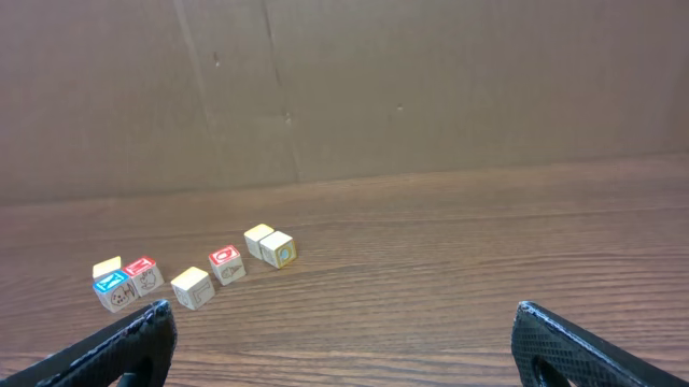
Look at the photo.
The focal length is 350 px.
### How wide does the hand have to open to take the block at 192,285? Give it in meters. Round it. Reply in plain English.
Just about 0.04m.

